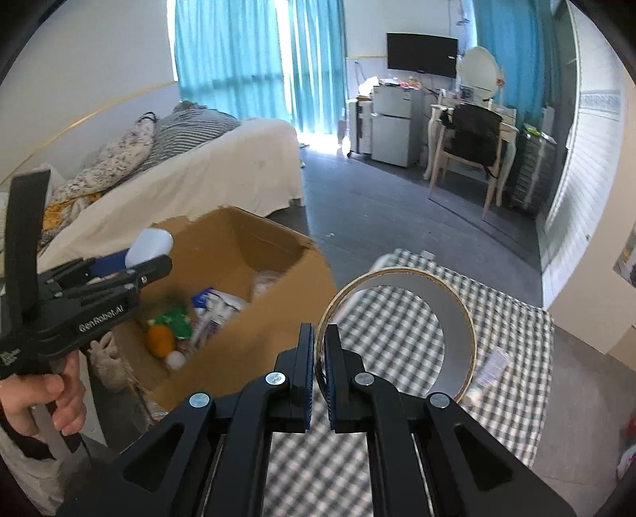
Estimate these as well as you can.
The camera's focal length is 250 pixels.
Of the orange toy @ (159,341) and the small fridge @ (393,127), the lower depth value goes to the orange toy.
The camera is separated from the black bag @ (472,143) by 1.168 m.
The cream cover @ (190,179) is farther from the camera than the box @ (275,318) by 0.678 m.
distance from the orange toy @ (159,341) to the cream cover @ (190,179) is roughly 0.880 m
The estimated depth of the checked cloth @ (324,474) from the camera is 0.198 m.
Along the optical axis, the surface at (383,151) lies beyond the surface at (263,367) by 1.903 m.
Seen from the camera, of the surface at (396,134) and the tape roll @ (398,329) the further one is the surface at (396,134).
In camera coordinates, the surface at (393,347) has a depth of 0.320 m.
